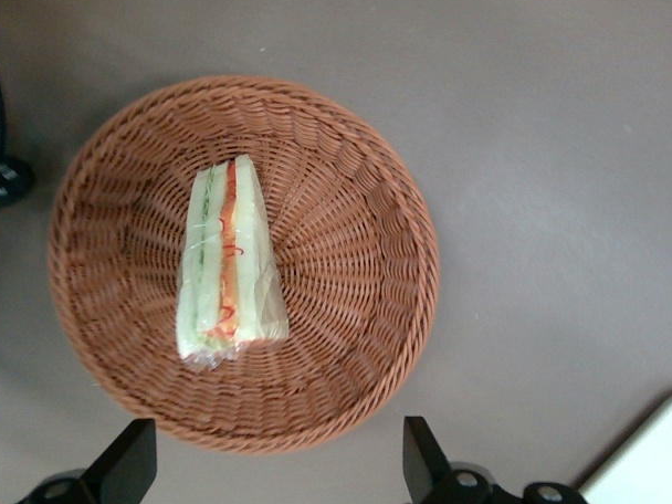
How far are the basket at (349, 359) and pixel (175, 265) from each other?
roughly 16.7 centimetres
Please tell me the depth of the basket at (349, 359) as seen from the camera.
roughly 37.0 centimetres
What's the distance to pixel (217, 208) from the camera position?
roughly 29.8 centimetres
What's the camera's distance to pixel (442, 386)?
roughly 39.3 centimetres
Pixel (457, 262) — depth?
roughly 36.8 centimetres
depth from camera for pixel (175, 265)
roughly 35.8 centimetres
